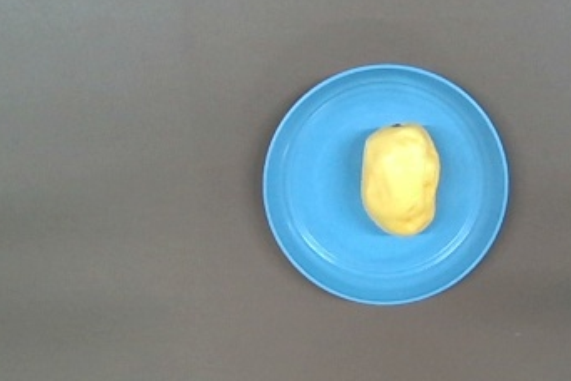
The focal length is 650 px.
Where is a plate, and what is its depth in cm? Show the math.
Location: (314, 181)
Endpoints: (262, 184), (510, 184)
Span in pixels = 510 - 262 = 248 px
Real span: about 20.0 cm
Distance from the camera = focal length * real span / span in pixels = 650 * 20.0 / 248 = 52.4 cm
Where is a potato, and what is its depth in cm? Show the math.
Location: (399, 181)
Endpoints: (400, 124), (400, 234)
Span in pixels = 234 - 124 = 110 px
Real span: about 8.6 cm
Distance from the camera = focal length * real span / span in pixels = 650 * 8.6 / 110 = 50.8 cm
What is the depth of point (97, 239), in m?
0.556
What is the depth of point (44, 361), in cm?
58.5
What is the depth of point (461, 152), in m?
0.523
